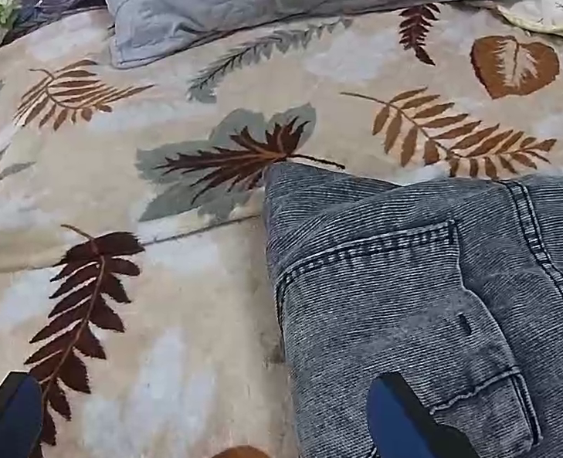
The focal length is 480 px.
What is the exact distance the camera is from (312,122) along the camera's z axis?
38.7 cm

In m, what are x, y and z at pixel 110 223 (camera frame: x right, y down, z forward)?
(-0.117, -0.004, 0.312)

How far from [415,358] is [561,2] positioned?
0.541 meters

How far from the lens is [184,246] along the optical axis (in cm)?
29.6

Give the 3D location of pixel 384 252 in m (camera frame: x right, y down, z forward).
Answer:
(0.049, 0.011, 0.219)

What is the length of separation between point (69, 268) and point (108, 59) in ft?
1.033

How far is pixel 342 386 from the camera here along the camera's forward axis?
18.3 cm

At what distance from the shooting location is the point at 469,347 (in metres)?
0.188

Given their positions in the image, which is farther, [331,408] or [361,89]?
[361,89]

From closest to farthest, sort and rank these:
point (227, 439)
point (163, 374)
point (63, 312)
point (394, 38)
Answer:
point (227, 439), point (163, 374), point (63, 312), point (394, 38)

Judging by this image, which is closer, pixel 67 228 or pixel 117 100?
pixel 67 228

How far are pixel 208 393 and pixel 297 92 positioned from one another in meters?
0.289

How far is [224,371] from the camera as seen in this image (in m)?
0.236

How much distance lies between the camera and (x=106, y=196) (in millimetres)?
334

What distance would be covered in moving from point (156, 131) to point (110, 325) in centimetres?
19.6

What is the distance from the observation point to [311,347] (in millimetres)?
197

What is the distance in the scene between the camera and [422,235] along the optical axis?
22.2cm

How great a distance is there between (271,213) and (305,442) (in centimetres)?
11.8

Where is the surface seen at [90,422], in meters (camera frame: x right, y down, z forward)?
(-0.095, 0.099, 0.213)

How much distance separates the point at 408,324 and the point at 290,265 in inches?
2.43

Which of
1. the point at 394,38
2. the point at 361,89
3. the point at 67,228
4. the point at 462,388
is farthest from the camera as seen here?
the point at 394,38

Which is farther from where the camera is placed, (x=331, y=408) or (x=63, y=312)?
(x=63, y=312)

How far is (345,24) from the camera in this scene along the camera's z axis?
504 mm
